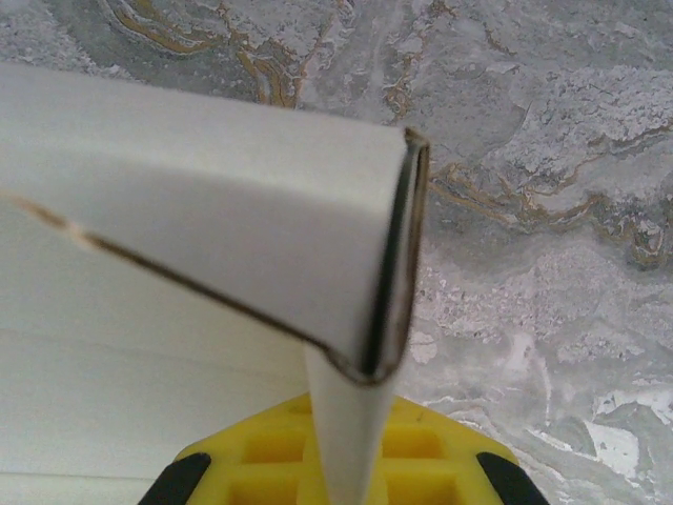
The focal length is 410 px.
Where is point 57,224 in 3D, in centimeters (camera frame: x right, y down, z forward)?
(-8.2, -0.8, 11.8)

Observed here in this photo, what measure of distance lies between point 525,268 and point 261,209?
0.124 meters

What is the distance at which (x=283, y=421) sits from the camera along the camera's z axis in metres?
0.075

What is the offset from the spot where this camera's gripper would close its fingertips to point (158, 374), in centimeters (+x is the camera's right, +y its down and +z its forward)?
(-5.7, 0.3, 3.5)

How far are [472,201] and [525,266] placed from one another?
1.50 inches

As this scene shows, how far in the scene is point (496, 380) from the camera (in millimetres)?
178

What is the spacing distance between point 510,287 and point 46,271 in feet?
0.567

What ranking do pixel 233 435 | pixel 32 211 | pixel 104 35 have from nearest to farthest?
pixel 233 435
pixel 32 211
pixel 104 35

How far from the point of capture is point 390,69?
0.170m

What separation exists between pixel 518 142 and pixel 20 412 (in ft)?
0.697

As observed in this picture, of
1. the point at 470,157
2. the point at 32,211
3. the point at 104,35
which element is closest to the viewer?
the point at 32,211

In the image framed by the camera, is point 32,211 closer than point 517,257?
Yes

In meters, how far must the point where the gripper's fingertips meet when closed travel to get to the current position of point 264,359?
0.046

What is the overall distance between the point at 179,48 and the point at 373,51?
7.6cm

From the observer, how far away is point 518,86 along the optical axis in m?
0.183

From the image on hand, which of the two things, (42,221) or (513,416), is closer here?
(42,221)

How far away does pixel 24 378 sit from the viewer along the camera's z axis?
12.4 centimetres

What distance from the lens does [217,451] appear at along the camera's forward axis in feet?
0.214

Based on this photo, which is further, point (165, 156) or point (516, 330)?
point (516, 330)

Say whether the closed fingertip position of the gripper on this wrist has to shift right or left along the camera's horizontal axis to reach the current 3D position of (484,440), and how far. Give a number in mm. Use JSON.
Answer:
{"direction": "right", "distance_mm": 23}

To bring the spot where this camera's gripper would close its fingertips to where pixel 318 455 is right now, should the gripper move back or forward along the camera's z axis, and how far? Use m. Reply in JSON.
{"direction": "back", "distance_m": 0.029}

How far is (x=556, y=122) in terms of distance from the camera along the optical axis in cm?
18.7

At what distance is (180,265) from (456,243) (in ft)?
0.368

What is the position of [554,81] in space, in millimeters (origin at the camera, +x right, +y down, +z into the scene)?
(100, -79, 187)

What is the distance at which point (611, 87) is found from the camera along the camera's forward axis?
0.194 meters

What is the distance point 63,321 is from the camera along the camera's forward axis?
0.123 meters

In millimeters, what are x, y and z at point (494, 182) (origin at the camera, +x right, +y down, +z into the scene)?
(69, -31, 179)
